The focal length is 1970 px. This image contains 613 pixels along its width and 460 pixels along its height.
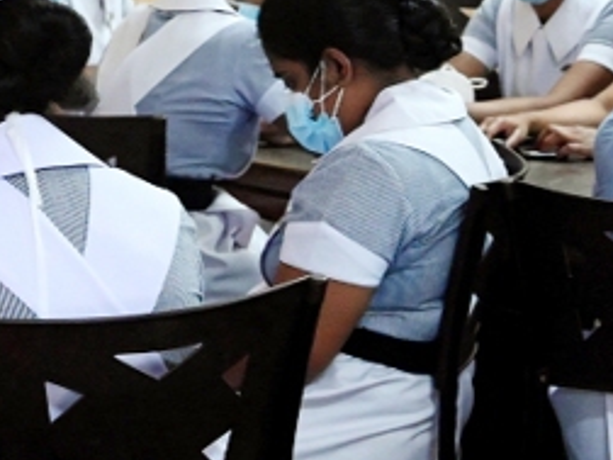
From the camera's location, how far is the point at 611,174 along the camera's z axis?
2637mm

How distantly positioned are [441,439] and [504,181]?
35 cm

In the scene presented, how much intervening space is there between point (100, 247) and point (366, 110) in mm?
681

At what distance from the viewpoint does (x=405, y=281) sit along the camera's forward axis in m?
2.51

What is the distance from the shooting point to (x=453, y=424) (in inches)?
98.1

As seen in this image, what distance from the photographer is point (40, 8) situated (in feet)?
6.97

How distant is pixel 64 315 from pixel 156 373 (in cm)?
17

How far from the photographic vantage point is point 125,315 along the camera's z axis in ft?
6.36

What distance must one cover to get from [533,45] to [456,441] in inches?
87.5

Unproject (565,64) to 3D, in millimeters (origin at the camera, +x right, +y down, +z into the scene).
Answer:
(585, -375, 4533)

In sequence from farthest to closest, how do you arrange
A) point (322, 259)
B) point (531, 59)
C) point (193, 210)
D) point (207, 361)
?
point (531, 59)
point (193, 210)
point (322, 259)
point (207, 361)

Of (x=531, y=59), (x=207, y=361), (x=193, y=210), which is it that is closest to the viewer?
(x=207, y=361)

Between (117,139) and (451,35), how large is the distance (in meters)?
0.58

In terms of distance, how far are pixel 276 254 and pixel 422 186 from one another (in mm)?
213

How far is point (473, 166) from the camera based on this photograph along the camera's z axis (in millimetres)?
2537

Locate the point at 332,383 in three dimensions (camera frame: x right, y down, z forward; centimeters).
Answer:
(3, 20, 255)

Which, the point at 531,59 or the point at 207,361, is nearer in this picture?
the point at 207,361

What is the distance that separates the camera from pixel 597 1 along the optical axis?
177 inches

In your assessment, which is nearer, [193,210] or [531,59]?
[193,210]

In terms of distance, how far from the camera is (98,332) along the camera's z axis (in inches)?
71.6

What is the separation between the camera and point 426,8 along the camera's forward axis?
8.66 ft

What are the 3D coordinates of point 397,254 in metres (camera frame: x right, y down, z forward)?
(0.11, 0.03, 2.48)
